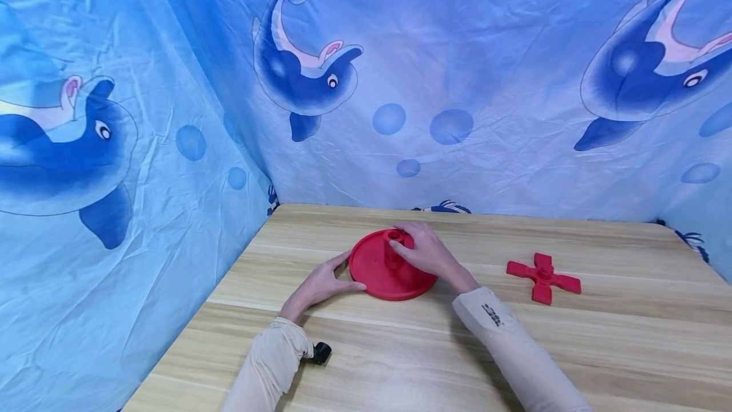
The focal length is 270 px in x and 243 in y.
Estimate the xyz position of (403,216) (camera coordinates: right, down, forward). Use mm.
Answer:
(86, 34, 731)

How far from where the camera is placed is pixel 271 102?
1.952 feet

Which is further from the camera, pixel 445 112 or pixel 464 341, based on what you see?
pixel 445 112

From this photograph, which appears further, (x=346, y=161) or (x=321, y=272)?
(x=346, y=161)

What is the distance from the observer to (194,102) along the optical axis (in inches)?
20.46

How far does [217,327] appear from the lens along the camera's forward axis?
500mm

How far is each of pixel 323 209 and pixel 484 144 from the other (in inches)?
18.34

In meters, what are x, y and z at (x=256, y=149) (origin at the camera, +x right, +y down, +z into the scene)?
(-0.320, -0.171, 0.733)

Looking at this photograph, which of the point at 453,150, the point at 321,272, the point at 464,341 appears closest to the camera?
the point at 464,341

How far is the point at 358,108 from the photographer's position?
1.865ft

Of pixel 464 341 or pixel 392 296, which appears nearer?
pixel 464 341

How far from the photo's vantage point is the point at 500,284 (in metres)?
0.533

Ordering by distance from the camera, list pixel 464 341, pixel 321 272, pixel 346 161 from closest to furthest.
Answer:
pixel 464 341
pixel 321 272
pixel 346 161

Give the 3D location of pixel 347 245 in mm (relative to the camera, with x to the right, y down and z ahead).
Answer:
(-62, 110, 668)

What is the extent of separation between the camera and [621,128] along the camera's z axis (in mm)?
508

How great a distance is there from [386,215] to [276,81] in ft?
1.446

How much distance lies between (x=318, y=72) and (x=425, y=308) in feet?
1.814

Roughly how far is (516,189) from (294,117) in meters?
0.560

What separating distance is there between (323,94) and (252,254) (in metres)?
0.444

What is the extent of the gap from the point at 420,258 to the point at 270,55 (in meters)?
0.523

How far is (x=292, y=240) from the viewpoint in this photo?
0.680 metres

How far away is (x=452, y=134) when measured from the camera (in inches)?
22.96

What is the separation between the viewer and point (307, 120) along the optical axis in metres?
0.608
